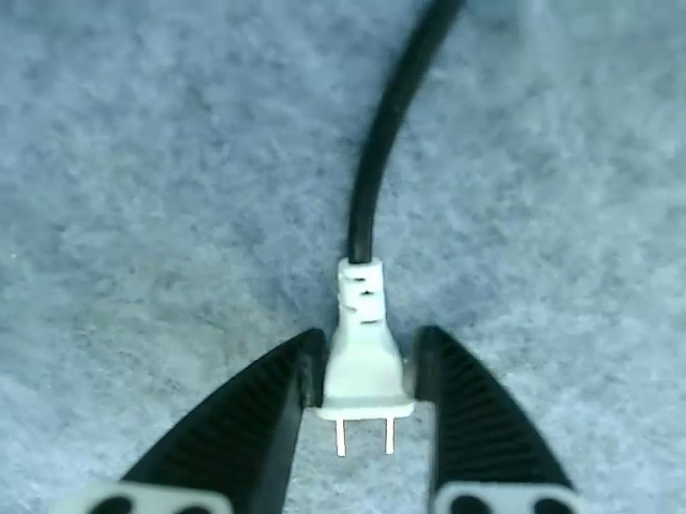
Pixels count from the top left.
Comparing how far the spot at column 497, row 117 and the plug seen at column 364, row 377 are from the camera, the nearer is the spot at column 497, row 117.
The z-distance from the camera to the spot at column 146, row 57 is 0.08 m.
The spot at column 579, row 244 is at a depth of 0.09 m.
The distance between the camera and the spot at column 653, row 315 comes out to 0.09 m.
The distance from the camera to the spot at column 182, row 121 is 0.09 m.
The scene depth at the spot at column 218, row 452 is 0.09 m.
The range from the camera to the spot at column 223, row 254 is 0.10 m.
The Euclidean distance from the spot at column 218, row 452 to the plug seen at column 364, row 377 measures 0.03 m.
